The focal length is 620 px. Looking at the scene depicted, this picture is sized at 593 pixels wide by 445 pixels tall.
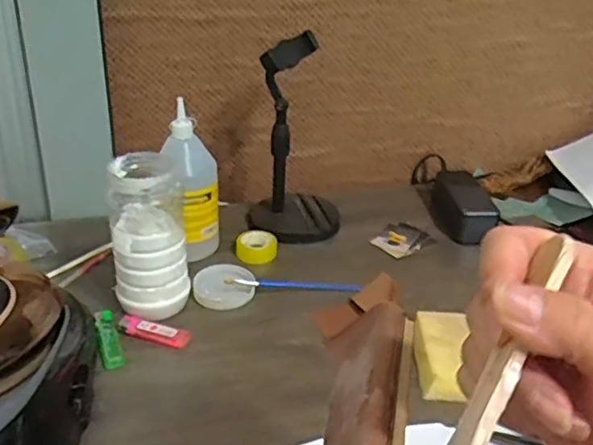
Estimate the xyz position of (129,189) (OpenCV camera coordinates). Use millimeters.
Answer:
(-161, -31, 601)

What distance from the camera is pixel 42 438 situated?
484mm

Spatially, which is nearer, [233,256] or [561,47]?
[233,256]

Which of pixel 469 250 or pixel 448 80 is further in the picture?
pixel 448 80

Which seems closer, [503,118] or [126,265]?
[126,265]

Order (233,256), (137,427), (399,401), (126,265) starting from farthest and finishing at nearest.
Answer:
(233,256) > (126,265) > (137,427) > (399,401)

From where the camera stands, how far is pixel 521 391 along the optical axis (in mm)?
219

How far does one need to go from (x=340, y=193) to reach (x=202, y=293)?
0.33m

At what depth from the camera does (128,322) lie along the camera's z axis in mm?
659

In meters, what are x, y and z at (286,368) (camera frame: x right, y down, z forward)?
(-0.010, 0.145, 0.621)

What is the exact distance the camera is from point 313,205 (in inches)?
34.43

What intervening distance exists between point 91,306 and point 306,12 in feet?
1.55

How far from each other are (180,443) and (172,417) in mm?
31

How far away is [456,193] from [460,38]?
0.24m

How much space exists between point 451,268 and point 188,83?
1.428 ft

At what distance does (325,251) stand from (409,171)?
25.5 cm

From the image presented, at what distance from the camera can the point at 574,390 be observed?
217 mm

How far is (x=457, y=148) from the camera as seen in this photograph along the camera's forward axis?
3.255ft

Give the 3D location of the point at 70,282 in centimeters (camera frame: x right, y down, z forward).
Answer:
(-26.2, 6.9, 72.2)

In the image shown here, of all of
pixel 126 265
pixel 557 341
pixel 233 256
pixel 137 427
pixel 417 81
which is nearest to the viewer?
pixel 557 341

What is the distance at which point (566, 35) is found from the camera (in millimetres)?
934

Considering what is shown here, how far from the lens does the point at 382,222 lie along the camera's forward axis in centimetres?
87.3

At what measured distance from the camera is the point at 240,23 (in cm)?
84.0
